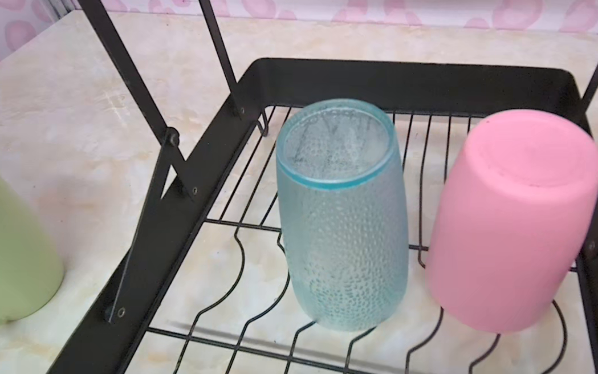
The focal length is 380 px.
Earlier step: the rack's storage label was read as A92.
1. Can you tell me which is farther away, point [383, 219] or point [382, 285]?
point [382, 285]
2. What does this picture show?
It shows two upside-down cups, one translucent blue and one pink, on a black wire rack standing on a pale marbled surface.
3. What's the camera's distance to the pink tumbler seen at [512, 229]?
around 0.164 meters
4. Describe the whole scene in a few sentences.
A black metal rack with wire bars sits on a pale, marbled surface, holding a translucent blue textured cup and a pink cup, both upside down. A light green rounded object is partly visible at the left edge. Behind the surface is a pink patterned backdrop.
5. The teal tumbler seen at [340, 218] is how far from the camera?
around 0.173 meters
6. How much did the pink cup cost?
The photo can't tell me what the pink cup cost.
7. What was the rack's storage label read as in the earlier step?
The rack's storage label was read as A92.
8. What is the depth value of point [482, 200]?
around 0.168 meters
